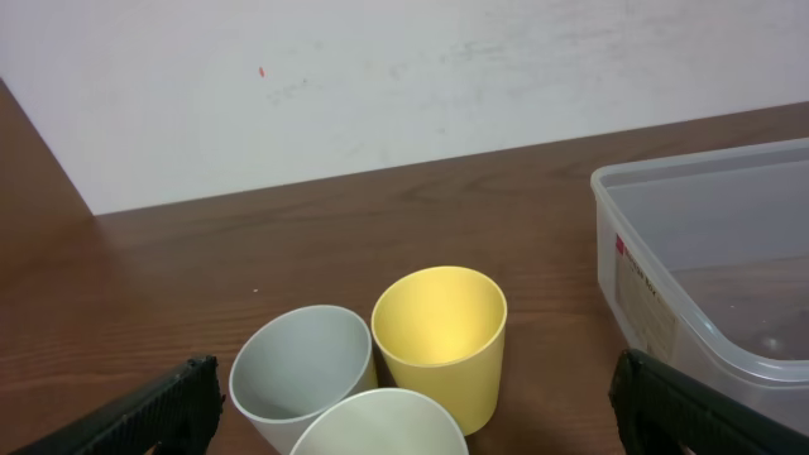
(1) Which side of the grey-white cup seen at x=305, y=360, left or right, should a spoon go if it must sit between the grey-white cup seen at x=305, y=360 and the yellow cup seen at x=439, y=311 in the picture?
Solution: Right.
(2) If the grey-white cup seen at x=305, y=360 were slid left in the camera's view with the gripper held still, would the two get closer?
Solution: No.
(3) If I push the container seen at x=703, y=212 from its left side, will it move away from the centre or toward the centre of the photo?
Solution: Away from the centre.
(4) Suppose I mirror this picture across its horizontal axis. Would the container seen at x=703, y=212 then appear on the right or left?
Solution: Right.
